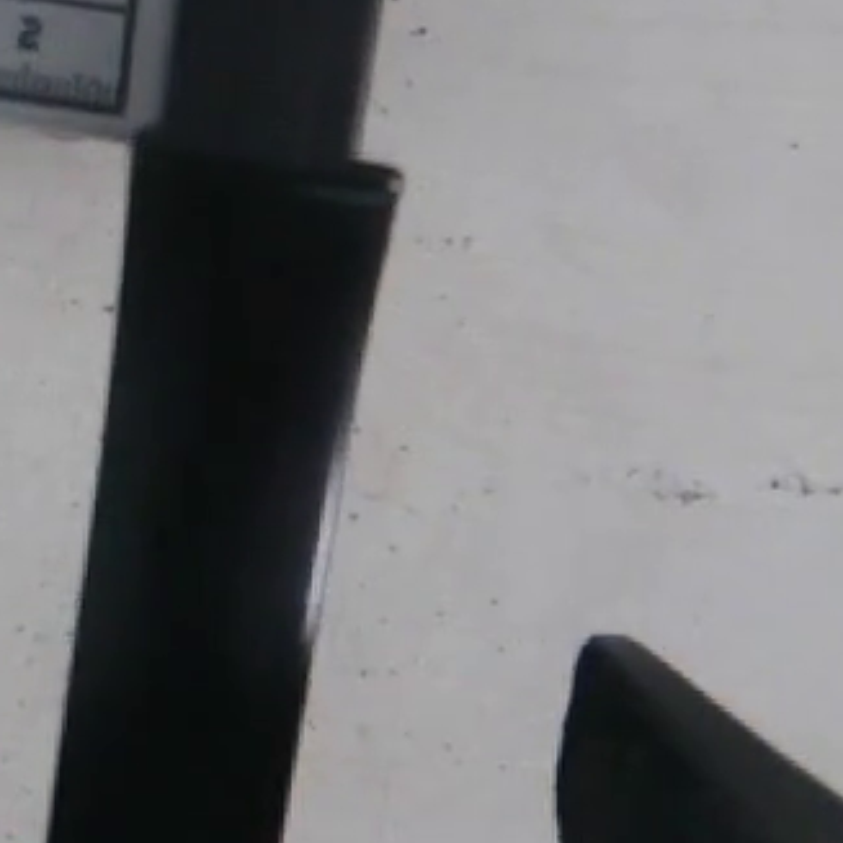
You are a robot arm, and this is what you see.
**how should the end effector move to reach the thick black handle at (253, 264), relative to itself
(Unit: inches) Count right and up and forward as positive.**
[0.0, 1.9, -0.6]

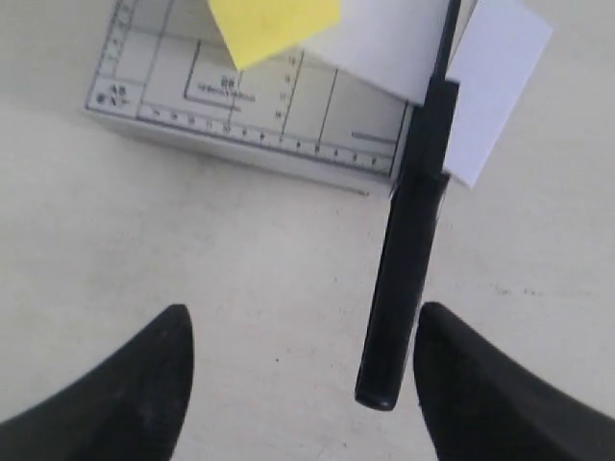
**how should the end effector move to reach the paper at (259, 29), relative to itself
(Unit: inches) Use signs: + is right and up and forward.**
[-0.8, 2.9, 5.7]

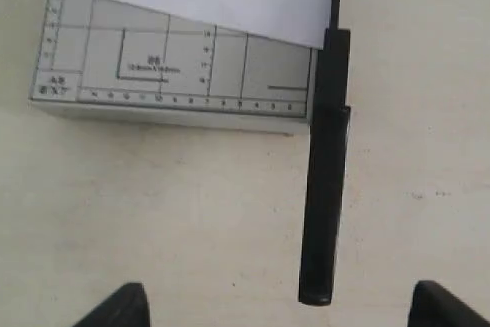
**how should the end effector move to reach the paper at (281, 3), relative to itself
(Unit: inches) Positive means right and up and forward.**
[0.1, 2.8, 8.7]

